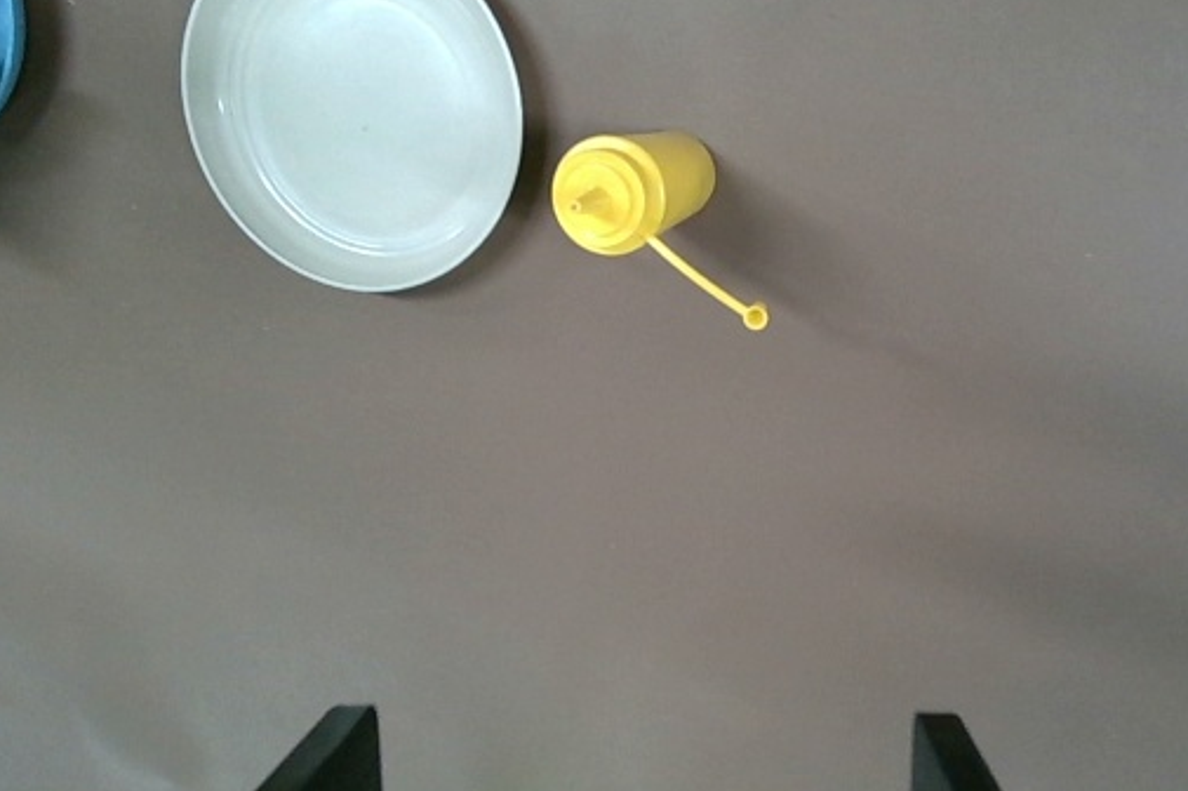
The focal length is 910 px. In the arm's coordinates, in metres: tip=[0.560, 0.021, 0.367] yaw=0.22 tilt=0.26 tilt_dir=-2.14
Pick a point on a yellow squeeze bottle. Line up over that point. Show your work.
Yellow squeeze bottle: pixel (622, 187)
Where the gripper would land: (809, 317)
Error right in the picture ≈ -0.065 m
Error up in the picture ≈ 0.080 m
Picture right, in the arm's axes = (cos(yaw), sin(yaw)) = (cos(0.22), sin(0.22)) = (0.976, 0.218)
Picture up, in the arm's axes = (-sin(yaw), cos(yaw)) = (-0.218, 0.976)
Move = error right * picture right + error up * picture up = -0.065 * (0.976, 0.218) + 0.080 * (-0.218, 0.976) = (-0.081, 0.064) m
Target = tip + move = (0.560, 0.021) + (-0.081, 0.064) = (0.479, 0.085) m
Length of the move = sqrt((-0.081)^2 + 0.064^2) = 0.103 m
Already lined up (within 0.02 m)? 0.103 >= 0.02, so no
